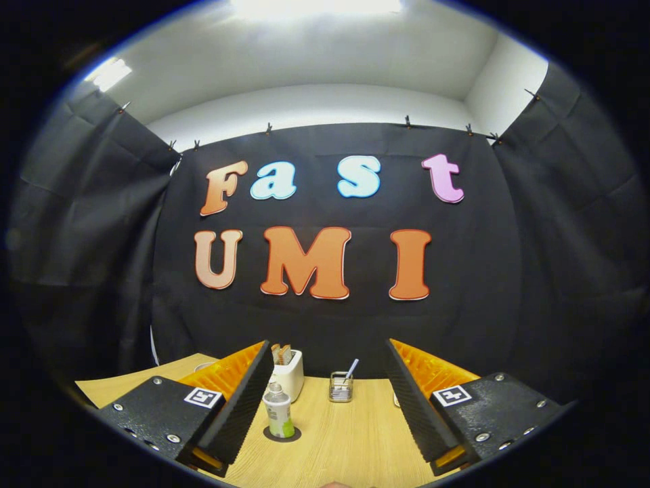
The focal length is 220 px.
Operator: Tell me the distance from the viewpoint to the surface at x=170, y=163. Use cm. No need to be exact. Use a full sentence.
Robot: The estimated depth of the surface at x=170, y=163 from the camera is 118 centimeters.
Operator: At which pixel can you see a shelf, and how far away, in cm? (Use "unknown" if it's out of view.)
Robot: unknown
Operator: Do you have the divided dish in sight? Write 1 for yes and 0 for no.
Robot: 0
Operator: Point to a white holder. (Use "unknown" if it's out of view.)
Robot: x=290, y=373
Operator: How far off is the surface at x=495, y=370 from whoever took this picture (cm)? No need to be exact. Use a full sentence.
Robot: In this image, the depth of the surface at x=495, y=370 is roughly 56 centimeters.
